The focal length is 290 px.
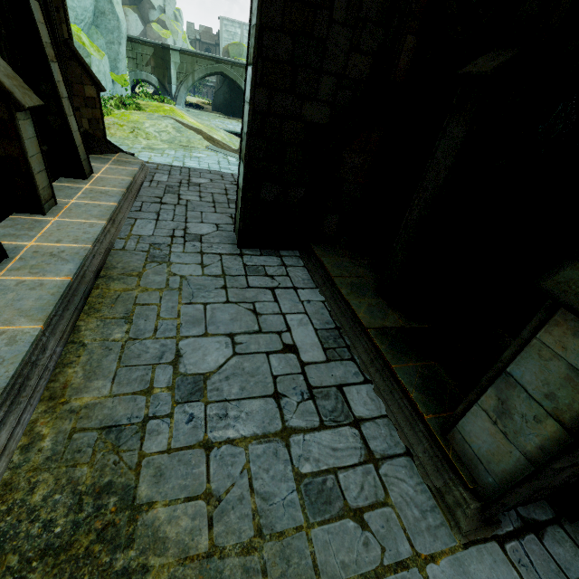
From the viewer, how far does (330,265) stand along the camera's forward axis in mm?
6465

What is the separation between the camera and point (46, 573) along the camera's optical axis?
7.24ft

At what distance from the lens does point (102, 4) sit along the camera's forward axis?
17.4 metres

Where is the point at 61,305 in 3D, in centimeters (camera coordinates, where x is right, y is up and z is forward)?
(-334, -23, 425)

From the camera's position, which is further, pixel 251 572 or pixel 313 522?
pixel 313 522

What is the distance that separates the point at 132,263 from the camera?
18.8ft

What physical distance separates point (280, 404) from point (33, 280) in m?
4.17

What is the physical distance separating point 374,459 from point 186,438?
7.07 feet

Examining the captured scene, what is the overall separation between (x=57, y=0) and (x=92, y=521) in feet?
40.3

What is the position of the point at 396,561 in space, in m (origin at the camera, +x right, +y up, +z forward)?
(0.98, -2.49, 2.65)

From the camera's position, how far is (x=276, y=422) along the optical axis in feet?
11.6

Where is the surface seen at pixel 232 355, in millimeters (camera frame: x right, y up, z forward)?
(-835, -969, 4277)

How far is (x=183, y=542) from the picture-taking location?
249 centimetres

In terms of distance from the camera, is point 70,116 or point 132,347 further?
point 70,116

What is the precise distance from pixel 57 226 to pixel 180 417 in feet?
16.5

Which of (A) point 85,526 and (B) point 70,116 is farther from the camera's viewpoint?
(B) point 70,116

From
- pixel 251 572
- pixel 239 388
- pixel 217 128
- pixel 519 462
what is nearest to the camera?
pixel 251 572

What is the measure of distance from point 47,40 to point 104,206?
399 centimetres

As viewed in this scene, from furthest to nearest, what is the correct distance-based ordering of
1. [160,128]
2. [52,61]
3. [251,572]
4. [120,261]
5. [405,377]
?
[160,128] → [52,61] → [120,261] → [405,377] → [251,572]

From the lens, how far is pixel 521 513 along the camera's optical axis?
10.4ft

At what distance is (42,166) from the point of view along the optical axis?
601 cm

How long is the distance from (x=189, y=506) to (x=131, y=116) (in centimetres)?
1962

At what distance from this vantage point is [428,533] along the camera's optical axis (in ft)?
9.40
